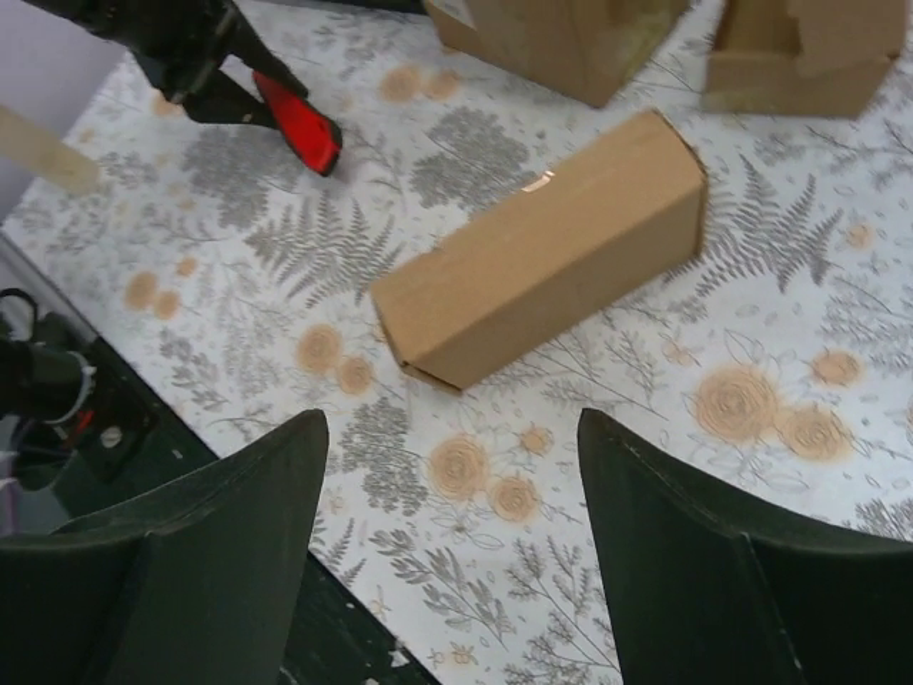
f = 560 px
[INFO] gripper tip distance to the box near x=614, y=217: 17.1cm
